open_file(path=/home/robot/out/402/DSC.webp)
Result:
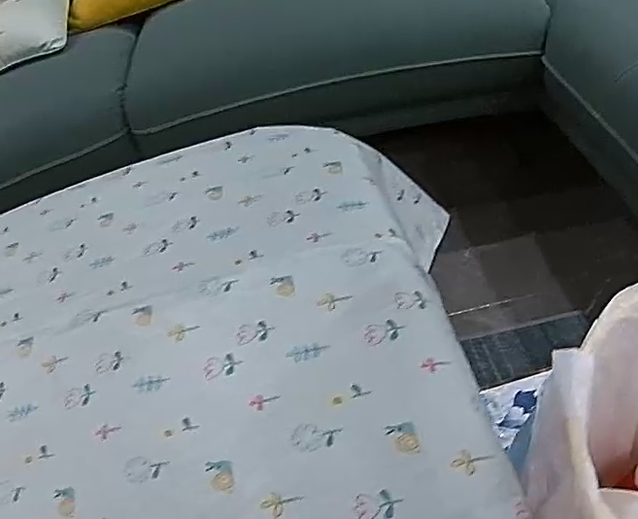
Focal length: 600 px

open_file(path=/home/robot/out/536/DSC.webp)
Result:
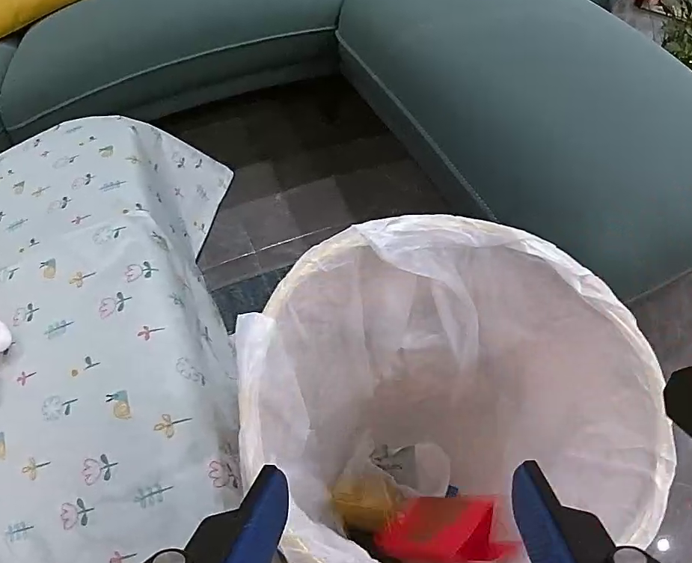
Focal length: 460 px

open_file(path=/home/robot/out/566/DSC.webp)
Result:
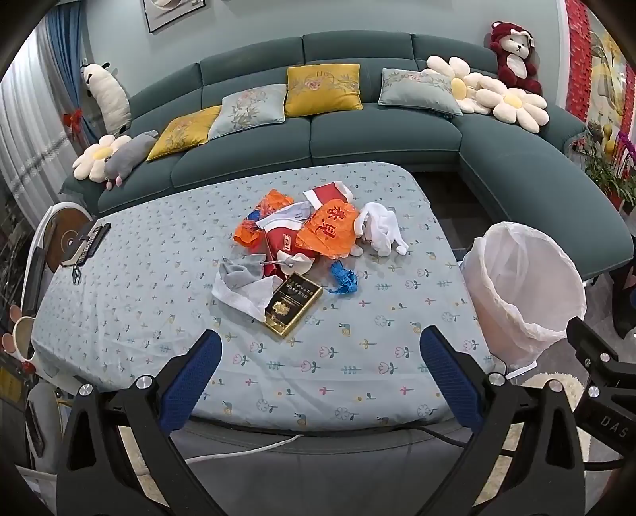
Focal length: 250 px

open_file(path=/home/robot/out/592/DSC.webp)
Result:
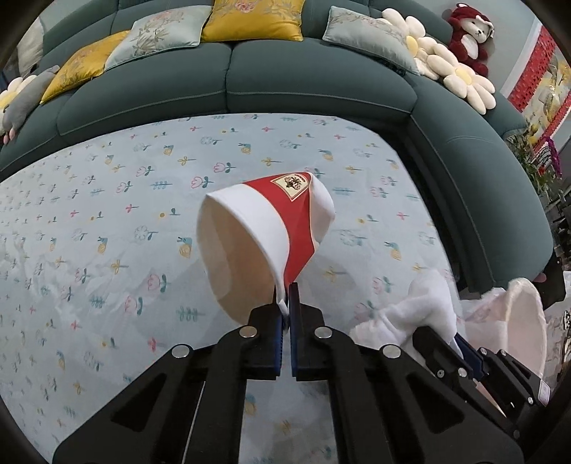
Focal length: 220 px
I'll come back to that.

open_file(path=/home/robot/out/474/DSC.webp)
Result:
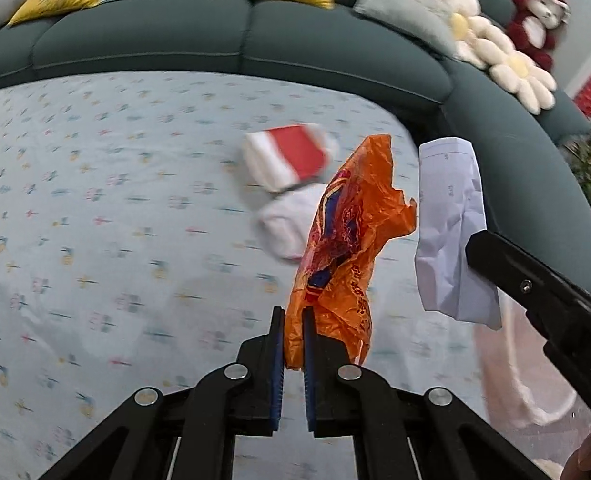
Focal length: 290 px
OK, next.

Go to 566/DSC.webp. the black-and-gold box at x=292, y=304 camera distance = 34 cm
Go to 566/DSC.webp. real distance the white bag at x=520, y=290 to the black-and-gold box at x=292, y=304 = 50 cm
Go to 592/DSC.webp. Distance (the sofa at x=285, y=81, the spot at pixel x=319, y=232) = 60 cm
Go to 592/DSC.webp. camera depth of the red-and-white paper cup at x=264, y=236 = 9 cm
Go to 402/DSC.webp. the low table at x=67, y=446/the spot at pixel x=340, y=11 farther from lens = The spot at pixel x=340, y=11
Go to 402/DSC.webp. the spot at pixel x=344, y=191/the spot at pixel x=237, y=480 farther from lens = The spot at pixel x=344, y=191
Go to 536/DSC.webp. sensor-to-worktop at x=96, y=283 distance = 29 cm
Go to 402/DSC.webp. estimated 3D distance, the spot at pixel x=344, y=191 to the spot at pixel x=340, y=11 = 58 cm
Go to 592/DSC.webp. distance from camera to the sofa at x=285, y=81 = 55 cm
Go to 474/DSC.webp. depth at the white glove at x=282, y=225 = 26 cm
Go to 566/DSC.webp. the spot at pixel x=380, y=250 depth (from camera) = 38 cm
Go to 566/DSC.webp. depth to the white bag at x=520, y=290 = 41 cm
